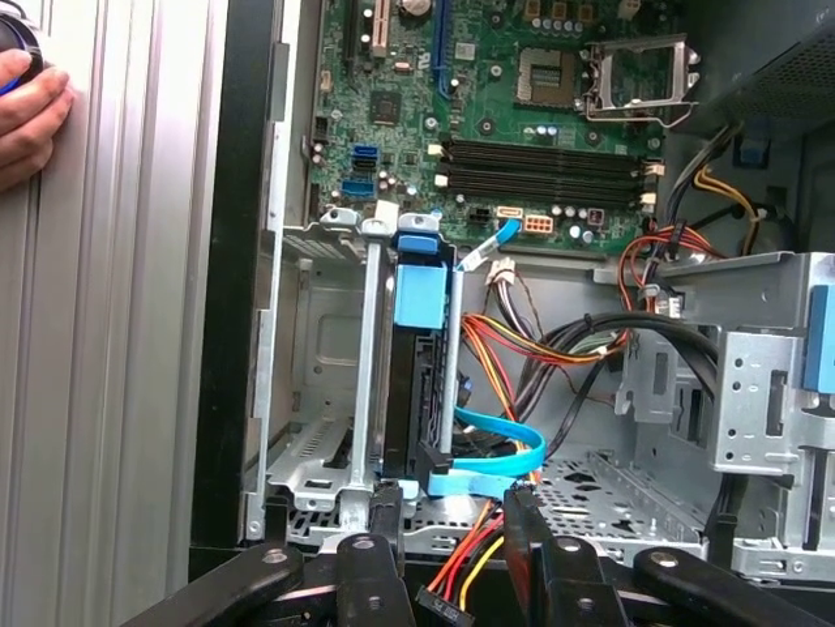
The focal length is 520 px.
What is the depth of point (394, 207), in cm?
32.0
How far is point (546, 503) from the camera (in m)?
0.286
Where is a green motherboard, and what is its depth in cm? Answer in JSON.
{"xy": [450, 116], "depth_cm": 36.7}
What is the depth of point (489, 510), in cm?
21.2
